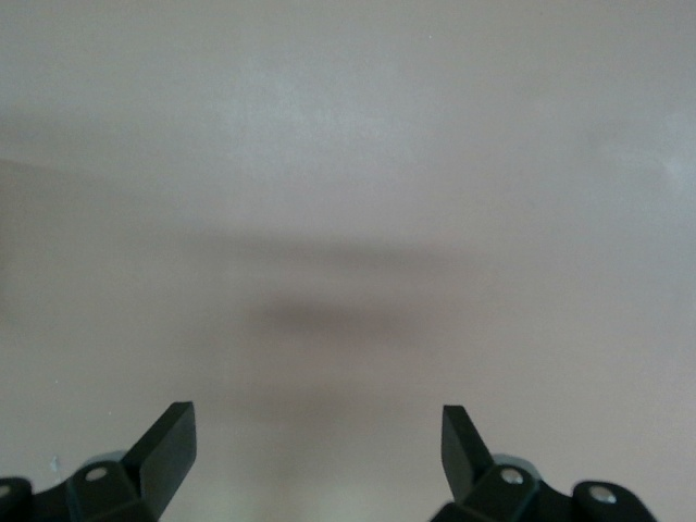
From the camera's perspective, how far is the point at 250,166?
509 mm

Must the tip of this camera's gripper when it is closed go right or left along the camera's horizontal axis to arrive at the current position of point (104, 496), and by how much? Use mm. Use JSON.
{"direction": "left", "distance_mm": 47}

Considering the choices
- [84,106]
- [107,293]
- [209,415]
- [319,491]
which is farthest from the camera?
[319,491]

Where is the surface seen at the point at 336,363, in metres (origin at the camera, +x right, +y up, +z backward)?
(-0.019, -0.137, -0.569)

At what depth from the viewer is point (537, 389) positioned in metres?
0.602

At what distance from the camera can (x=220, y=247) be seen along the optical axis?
526mm

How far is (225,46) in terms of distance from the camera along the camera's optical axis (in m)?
0.480

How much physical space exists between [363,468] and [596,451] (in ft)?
1.164

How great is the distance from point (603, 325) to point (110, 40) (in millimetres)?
723

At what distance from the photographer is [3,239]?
1.654ft

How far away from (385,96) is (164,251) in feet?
1.087

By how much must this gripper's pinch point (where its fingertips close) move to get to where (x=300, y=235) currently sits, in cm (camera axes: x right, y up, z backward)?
(-5.2, 9.4, -36.6)

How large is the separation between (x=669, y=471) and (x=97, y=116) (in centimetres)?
94.6

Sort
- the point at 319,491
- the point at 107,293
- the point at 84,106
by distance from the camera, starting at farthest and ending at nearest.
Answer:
1. the point at 319,491
2. the point at 107,293
3. the point at 84,106

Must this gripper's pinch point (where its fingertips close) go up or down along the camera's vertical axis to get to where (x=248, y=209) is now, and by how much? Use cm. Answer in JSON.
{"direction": "up", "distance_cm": 12.6}

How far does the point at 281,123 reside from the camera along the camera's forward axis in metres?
0.502

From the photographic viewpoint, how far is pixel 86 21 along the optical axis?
1.524ft

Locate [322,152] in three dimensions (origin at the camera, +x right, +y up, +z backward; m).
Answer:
(-0.034, 0.134, -0.512)

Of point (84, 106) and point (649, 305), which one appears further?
point (649, 305)

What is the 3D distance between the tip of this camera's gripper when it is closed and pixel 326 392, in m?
0.430

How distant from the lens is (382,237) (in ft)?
1.768

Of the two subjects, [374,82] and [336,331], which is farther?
[336,331]

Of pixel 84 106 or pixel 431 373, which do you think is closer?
pixel 84 106

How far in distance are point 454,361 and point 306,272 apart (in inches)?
9.43

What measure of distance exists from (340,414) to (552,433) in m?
0.318

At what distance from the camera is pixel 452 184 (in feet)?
1.746

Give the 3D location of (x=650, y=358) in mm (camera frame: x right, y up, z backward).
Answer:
(437, -139, -606)
